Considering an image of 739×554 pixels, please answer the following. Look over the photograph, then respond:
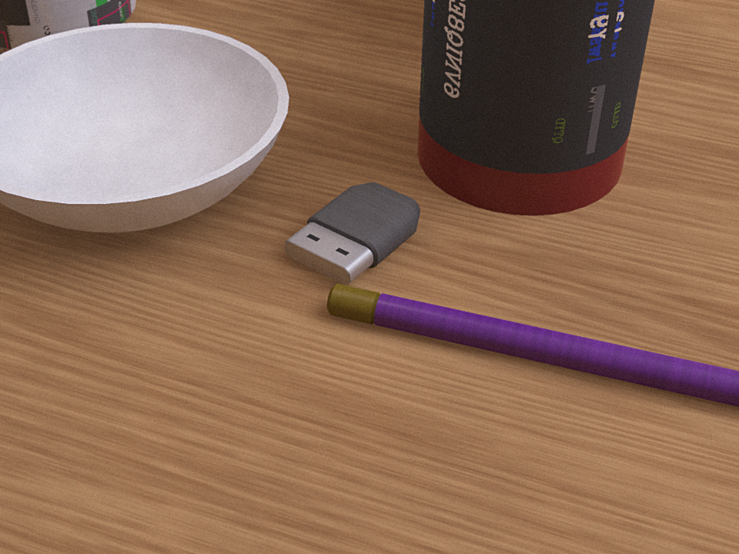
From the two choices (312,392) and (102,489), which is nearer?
(102,489)

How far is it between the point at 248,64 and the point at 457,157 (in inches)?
2.86

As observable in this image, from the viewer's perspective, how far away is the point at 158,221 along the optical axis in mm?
302

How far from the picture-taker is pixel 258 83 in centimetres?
34.2

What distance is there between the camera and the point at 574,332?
0.955ft

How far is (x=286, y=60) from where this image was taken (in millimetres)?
398

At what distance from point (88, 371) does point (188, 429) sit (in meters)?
0.03

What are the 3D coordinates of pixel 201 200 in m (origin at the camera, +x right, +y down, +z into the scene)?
(-0.045, -0.020, 0.300)

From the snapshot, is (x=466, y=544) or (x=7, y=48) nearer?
(x=466, y=544)

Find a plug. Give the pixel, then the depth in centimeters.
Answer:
(355, 231), 30.7 centimeters

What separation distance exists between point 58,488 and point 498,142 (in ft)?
0.49

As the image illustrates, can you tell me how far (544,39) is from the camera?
0.29 m

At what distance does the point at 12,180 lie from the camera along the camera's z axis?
1.066 feet

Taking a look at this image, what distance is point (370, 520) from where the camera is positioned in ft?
0.80

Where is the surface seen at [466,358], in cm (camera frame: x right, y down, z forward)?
(2.5, 2.1, 28.3)

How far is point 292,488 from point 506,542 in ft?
0.16

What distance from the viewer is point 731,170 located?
1.144 feet

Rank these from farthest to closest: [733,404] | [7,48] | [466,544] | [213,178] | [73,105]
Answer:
[7,48]
[73,105]
[213,178]
[733,404]
[466,544]
